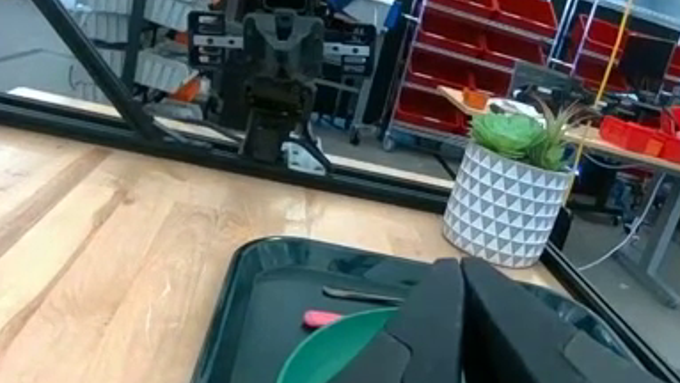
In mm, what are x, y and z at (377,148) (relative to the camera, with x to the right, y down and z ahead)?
(260, -293, 3875)

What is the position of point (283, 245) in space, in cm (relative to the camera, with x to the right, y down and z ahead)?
(-5.0, 4.9, 53.1)

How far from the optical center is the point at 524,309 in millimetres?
79

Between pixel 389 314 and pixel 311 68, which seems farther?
pixel 311 68

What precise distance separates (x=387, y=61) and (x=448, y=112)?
537mm

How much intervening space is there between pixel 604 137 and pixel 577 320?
2.392 meters

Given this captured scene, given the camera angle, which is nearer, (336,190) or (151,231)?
(151,231)

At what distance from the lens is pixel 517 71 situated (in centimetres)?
303.3

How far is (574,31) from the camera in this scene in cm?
390.3

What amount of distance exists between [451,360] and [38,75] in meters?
3.831

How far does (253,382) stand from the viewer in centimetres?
36.9

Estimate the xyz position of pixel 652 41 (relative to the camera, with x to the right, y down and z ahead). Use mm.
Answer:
(2127, -1023, 3693)

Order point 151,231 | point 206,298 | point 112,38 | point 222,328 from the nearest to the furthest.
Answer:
1. point 222,328
2. point 206,298
3. point 151,231
4. point 112,38

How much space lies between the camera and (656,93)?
378.2cm

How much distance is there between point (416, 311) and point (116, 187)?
582 millimetres

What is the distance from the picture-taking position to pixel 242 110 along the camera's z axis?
747 millimetres

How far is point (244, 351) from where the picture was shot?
39.7cm

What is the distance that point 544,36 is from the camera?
3788 millimetres

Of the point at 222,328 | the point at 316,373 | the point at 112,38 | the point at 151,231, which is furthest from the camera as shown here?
the point at 112,38

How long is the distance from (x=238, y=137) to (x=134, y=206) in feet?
0.799

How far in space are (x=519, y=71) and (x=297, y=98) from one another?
258.4 cm

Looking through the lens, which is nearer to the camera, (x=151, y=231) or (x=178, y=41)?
(x=151, y=231)

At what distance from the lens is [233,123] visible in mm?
768
